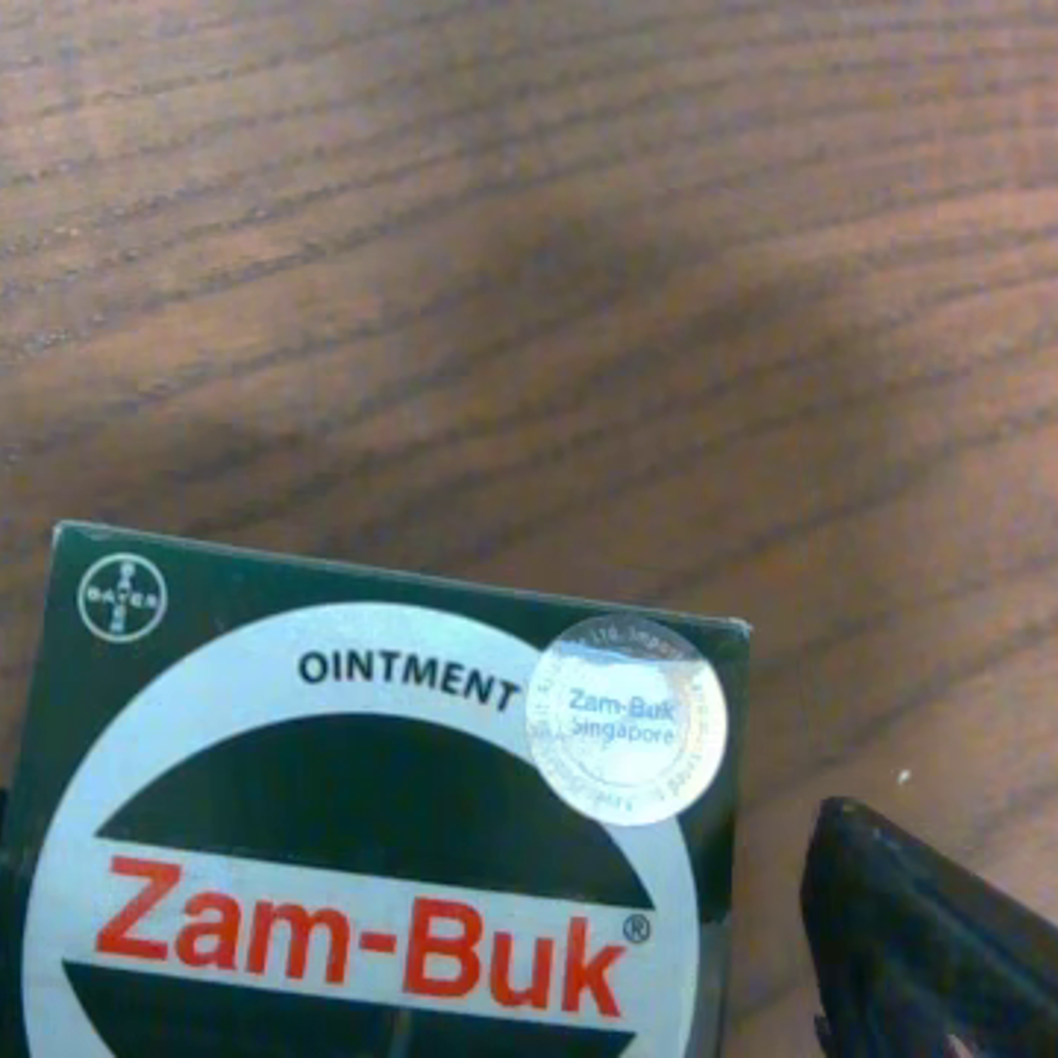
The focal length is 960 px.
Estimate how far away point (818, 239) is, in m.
0.119
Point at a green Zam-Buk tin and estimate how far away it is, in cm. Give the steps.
Location: (371, 827)
Opposite edges: (12, 788), (727, 890)
Apparent size = sqrt((727 - 12)^2 + (890 - 788)^2) = 722 px
Actual size ≈ 5.8 cm
Depth = focal length * actual size / apparent size = 960 * 5.8 / 722 = 7.7 cm
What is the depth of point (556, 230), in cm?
11.7
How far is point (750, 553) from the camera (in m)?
0.111
